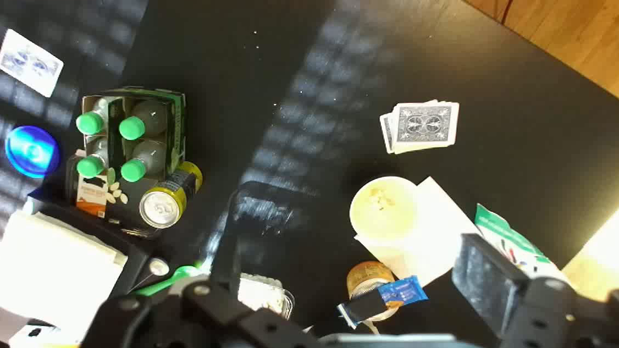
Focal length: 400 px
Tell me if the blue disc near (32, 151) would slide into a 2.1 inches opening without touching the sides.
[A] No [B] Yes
A

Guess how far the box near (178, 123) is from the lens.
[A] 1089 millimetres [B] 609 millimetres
B

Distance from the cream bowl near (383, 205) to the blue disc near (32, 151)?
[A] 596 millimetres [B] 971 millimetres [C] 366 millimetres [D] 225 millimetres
A

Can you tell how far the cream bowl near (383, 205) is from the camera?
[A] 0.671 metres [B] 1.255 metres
A

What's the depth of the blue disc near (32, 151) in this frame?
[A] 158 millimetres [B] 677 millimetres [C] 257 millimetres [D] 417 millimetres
B

